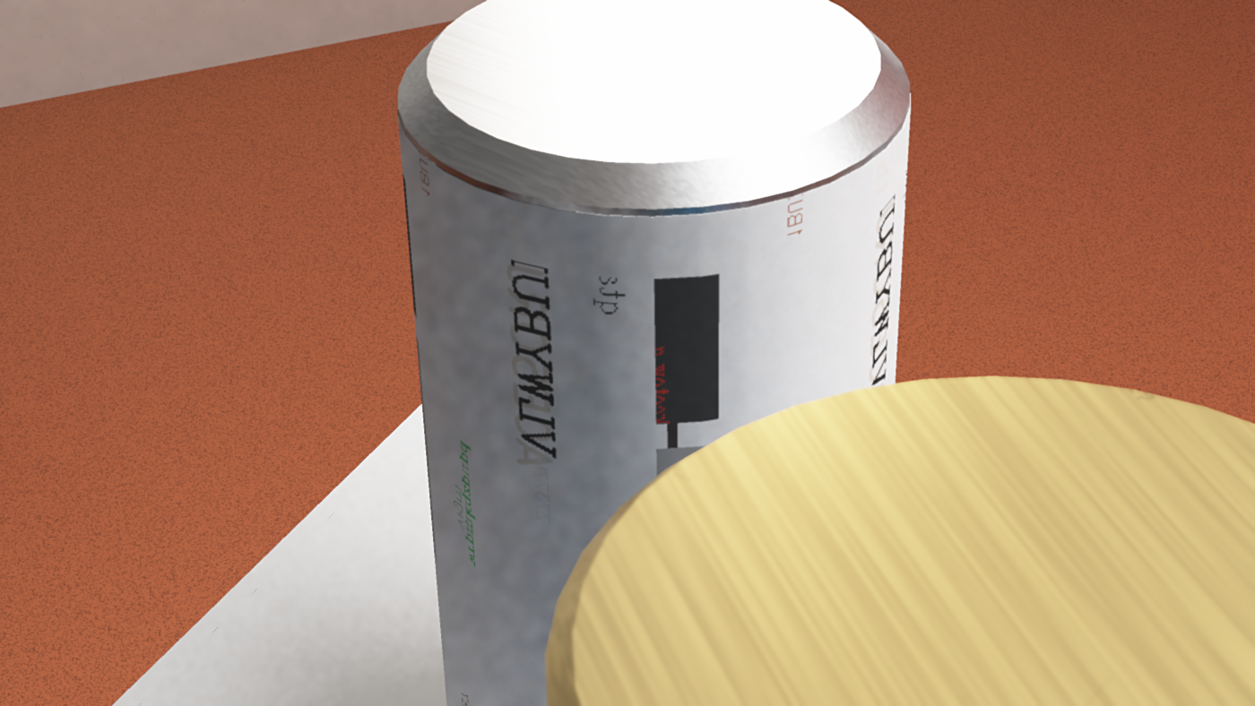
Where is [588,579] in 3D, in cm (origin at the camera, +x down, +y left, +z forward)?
(1.6, 0.3, 15.9)

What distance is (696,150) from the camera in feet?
0.856

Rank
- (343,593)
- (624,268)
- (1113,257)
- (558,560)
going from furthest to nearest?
(1113,257) > (343,593) > (558,560) > (624,268)

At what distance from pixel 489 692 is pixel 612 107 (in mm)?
90

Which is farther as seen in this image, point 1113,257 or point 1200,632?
point 1113,257

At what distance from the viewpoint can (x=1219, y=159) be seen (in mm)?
3219

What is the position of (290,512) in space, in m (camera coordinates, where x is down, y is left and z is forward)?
(0.184, 0.387, 2.537)

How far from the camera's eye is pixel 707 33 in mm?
288

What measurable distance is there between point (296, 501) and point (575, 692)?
96.09 inches

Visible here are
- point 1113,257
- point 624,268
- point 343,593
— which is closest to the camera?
point 624,268

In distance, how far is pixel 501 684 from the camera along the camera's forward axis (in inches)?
12.14

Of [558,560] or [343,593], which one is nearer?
[558,560]

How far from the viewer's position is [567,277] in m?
0.264

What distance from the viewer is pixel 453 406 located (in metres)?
0.289

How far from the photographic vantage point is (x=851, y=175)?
10.48 inches

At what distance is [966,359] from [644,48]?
99.71 inches

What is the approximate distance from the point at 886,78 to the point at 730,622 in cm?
13.7

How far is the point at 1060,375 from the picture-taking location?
9.010ft

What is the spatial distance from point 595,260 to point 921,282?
2710 mm

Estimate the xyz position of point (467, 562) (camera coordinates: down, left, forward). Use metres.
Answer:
(0.029, 0.022, 0.302)

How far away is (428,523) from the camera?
0.402m

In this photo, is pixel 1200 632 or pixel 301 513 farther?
pixel 301 513

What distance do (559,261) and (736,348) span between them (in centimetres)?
2.4
